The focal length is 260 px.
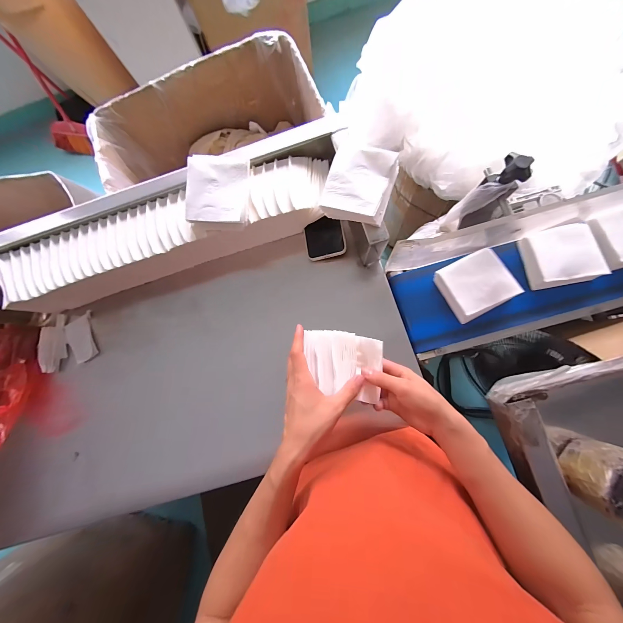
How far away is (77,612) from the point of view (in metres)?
0.822

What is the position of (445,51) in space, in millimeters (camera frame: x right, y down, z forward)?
(392, -758, 772)

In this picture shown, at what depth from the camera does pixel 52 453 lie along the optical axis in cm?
50.7

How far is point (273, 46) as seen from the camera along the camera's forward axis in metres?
0.721

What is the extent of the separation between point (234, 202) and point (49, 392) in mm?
526

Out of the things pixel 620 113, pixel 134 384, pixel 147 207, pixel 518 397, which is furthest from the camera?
pixel 620 113

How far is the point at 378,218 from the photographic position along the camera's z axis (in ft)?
1.270

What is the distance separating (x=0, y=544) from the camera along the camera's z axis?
0.478 meters

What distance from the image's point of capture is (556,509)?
0.336 meters

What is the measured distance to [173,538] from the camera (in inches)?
45.55

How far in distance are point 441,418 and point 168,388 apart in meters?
0.472

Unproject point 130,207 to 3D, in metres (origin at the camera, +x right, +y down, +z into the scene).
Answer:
(-0.313, -0.180, 0.457)

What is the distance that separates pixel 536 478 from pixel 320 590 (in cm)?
32.4

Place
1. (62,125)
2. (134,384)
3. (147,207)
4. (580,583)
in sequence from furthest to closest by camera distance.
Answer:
(62,125) → (134,384) → (147,207) → (580,583)

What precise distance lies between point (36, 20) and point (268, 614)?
76.48 inches

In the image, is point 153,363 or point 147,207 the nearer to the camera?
point 147,207

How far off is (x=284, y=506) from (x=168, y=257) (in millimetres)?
480

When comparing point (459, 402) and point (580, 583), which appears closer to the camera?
point (580, 583)

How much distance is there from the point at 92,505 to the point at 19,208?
109.1 centimetres

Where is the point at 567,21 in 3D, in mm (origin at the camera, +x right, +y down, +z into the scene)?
(695, -786, 717)

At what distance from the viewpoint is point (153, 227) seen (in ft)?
1.463

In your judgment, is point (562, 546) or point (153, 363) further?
point (153, 363)

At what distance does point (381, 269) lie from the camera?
491 millimetres
